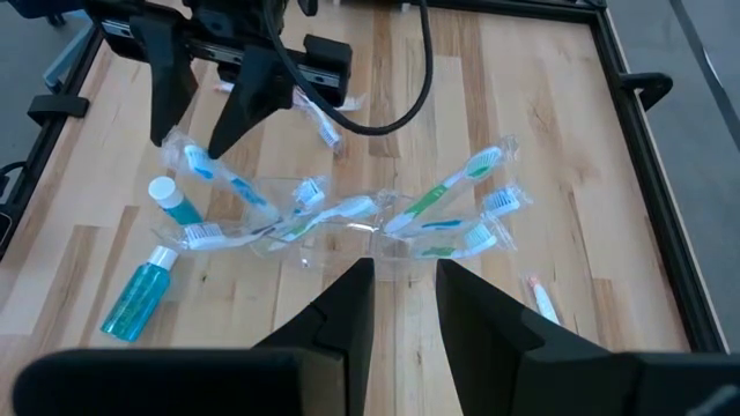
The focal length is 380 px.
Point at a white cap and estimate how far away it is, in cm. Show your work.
Location: (165, 194)
Edge pixels: (153, 179), (178, 204)
Apparent span = √((178 - 153)² + (204 - 179)²) = 35 px
Actual span ≈ 2.9 cm
Distance = focal length × actual span / apparent span = 380 × 2.9 / 35 = 31.5 cm
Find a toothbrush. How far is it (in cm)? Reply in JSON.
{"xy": [476, 171], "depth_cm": 27.2}
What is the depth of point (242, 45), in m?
0.257
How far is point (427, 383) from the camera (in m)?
0.362
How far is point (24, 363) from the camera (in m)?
0.334
